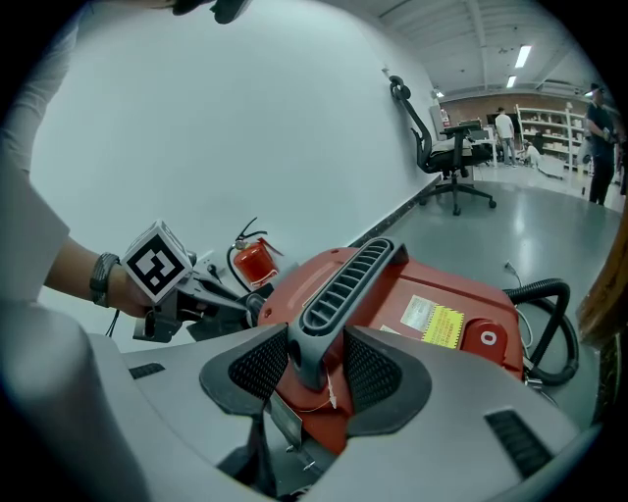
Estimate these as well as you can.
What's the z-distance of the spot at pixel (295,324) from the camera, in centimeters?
About 9.8 cm.
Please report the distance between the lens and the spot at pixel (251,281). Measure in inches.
About 20.2 in.
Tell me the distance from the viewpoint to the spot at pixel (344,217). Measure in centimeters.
About 81.8 cm.
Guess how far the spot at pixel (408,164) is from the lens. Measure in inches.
About 42.4 in.
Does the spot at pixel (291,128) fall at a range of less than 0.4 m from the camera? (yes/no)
No.
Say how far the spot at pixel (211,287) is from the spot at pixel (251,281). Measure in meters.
About 0.296 m.
